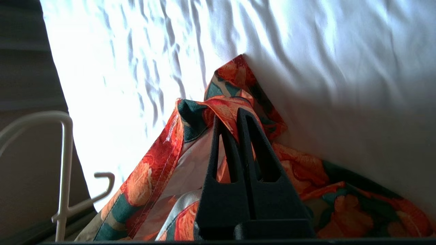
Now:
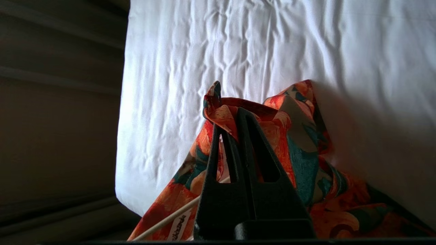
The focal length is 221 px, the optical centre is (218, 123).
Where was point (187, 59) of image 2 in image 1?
[117, 56]
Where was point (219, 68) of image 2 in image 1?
[151, 58]
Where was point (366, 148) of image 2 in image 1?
[319, 120]
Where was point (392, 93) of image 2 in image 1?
[335, 51]
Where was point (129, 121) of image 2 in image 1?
[83, 135]
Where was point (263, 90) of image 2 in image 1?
[202, 74]
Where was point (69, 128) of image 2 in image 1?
[36, 150]
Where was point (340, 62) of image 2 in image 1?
[273, 24]
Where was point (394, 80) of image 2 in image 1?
[334, 34]
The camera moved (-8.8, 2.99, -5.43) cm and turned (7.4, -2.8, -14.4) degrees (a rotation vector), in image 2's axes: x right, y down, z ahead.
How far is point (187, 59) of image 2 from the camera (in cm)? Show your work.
Match in image 1: (117, 56)
Lens distortion: small
With the camera's turn undone = (117, 56) rotated by (-7.4, 2.8, 14.4) degrees = (148, 67)
Shift in x = 148 - 187 = -39 px
Pixels from centre = 148 - 218 = -70 px
Depth = (focal length × move right - pixels from centre × move ahead) / shift = (221 × (-8.8) - (-70) × (-5.43)) / (-39) = (-1944.8 - 380.1) / (-39) = -2324.9 / (-39) = 59.6 cm
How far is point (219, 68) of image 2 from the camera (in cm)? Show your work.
Match in image 1: (151, 58)
Lens distortion: small
With the camera's turn undone = (151, 58) rotated by (-7.4, 2.8, 14.4) degrees = (178, 76)
Shift in x = 178 - 219 = -41 px
Pixels from centre = 178 - 218 = -40 px
Depth = (focal length × move right - pixels from centre × move ahead) / shift = (221 × (-8.8) - (-40) × (-5.43)) / (-41) = (-1944.8 - 217.2) / (-41) = -2162 / (-41) = 52.7 cm
